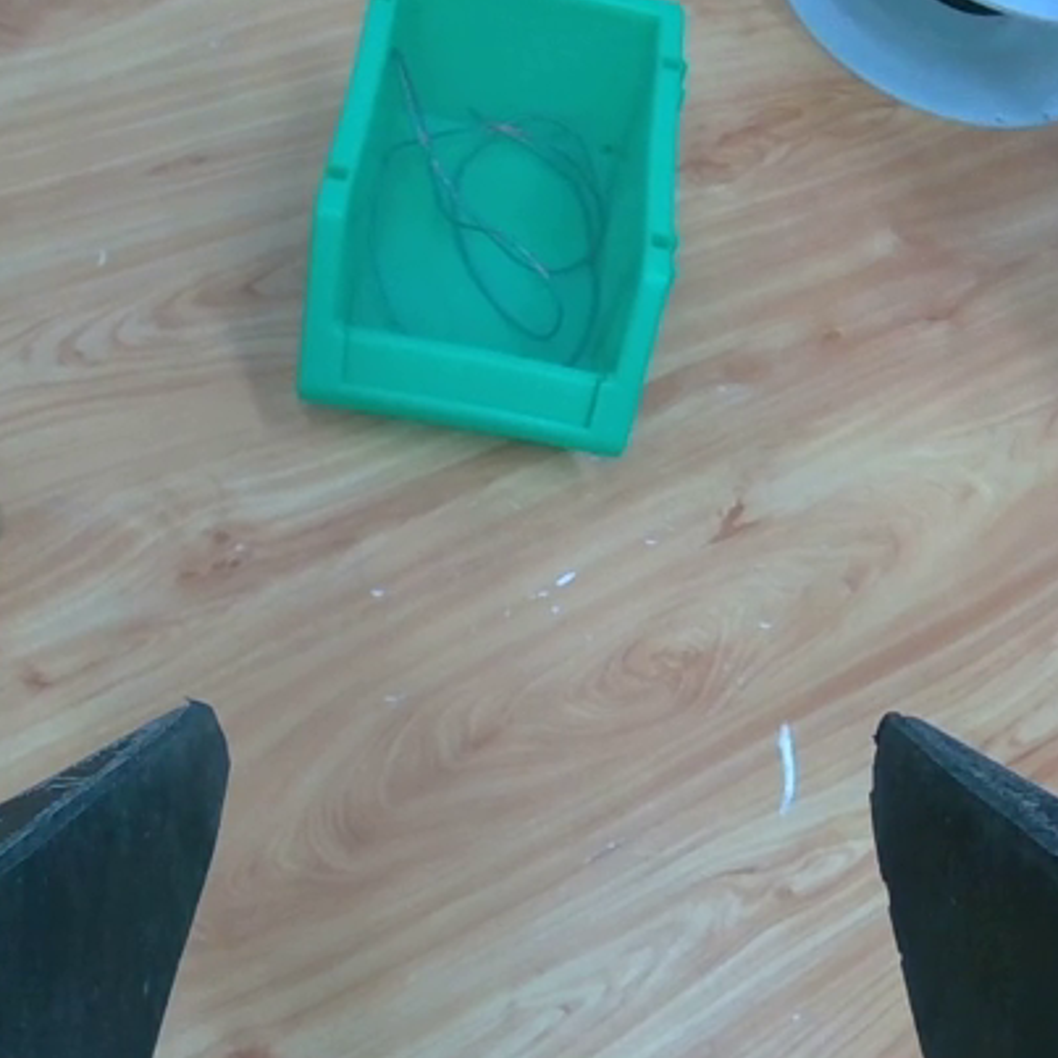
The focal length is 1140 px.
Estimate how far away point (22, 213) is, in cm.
44.0
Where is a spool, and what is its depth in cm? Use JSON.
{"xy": [977, 40], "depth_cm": 59.6}
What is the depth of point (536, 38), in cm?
45.3
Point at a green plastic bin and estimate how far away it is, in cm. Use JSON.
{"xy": [489, 237], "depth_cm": 48.0}
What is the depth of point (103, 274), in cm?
43.6
